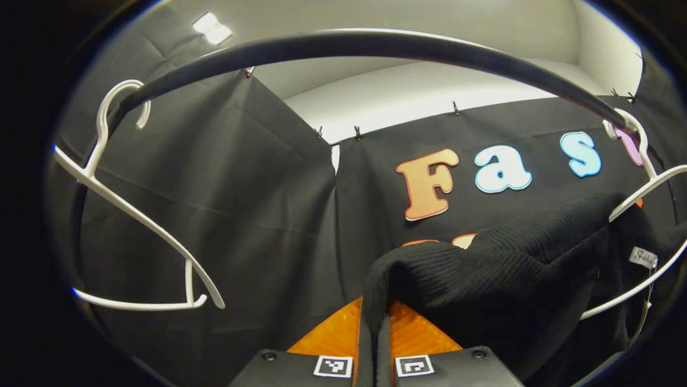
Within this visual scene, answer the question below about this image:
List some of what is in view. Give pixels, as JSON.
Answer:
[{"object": "black rail", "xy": [361, 45]}, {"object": "black ribbed knit garment", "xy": [517, 275]}, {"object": "white hanger", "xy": [653, 180]}]

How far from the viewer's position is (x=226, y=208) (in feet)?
1.858

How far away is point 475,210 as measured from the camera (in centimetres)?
64.8

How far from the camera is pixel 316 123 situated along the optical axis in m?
1.516

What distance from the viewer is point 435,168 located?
0.830m

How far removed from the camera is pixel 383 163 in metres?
1.002

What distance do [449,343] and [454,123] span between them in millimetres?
1019

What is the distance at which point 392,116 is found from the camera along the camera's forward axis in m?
1.182

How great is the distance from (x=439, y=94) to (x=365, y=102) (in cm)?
51.2

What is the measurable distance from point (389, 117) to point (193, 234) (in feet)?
3.833

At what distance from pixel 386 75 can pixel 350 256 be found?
151.3cm

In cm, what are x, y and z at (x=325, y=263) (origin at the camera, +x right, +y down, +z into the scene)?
(-8.2, 32.9, 85.9)

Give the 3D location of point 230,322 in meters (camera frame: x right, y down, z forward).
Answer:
(-0.331, 0.394, 0.440)

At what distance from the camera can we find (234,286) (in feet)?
1.655

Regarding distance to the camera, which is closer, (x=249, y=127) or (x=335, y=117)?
(x=249, y=127)

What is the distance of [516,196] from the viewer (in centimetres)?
56.0

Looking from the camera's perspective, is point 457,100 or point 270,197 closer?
point 270,197
